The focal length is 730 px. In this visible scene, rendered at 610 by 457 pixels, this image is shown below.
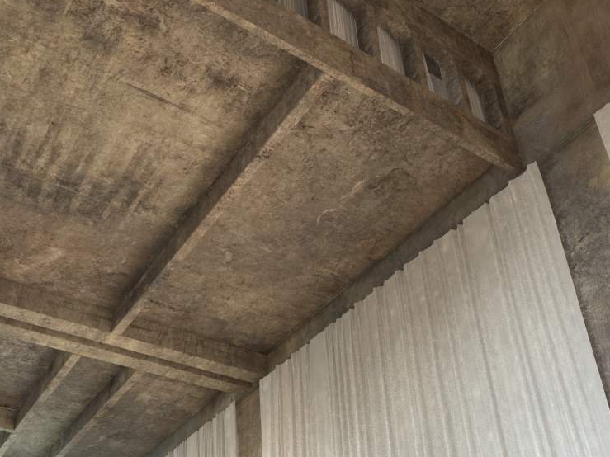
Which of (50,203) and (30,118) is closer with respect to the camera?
(30,118)

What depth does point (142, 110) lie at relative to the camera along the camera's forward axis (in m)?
10.7

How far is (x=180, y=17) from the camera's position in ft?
31.5

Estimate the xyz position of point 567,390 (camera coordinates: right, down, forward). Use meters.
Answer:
(3.28, 2.01, 8.92)

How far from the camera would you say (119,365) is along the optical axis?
16.1 meters

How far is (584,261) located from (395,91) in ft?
11.1

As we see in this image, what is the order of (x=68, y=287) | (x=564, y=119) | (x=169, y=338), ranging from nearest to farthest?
(x=564, y=119) < (x=68, y=287) < (x=169, y=338)

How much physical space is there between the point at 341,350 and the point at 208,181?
4.01 metres

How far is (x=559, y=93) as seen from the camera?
1126 cm

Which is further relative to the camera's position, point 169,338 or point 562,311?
point 169,338

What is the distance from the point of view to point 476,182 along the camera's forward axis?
12.1m

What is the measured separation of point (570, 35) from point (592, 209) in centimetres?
305

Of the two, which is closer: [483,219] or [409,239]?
[483,219]

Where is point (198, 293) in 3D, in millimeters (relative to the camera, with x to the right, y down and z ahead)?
(-2076, 1252, 14113)

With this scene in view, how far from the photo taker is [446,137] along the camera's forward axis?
10.6 metres

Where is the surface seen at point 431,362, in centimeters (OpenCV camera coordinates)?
(197, 207, 1116)

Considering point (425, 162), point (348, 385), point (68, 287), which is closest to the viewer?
point (425, 162)

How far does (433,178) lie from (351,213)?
1.49 m

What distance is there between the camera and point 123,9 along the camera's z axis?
9.49 meters

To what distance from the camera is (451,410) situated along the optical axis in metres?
10.5

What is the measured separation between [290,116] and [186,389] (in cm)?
917

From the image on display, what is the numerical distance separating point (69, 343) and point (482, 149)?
871cm

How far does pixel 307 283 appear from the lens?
14054mm
